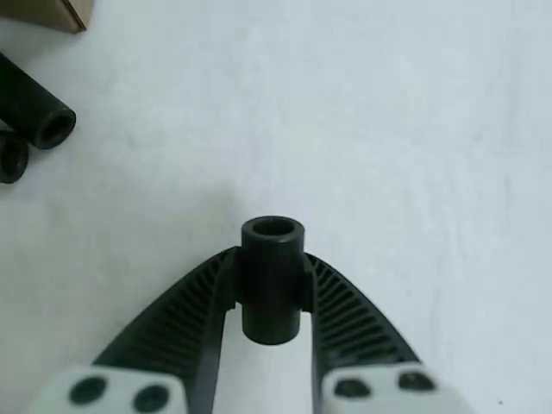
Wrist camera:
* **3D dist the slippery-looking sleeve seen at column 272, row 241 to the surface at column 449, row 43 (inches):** 5
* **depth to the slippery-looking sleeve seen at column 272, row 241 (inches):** 4
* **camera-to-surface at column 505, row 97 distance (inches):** 7
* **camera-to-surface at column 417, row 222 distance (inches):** 6
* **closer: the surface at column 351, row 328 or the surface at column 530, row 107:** surface at column 351, row 328
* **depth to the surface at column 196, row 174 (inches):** 6
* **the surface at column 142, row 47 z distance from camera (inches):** 6
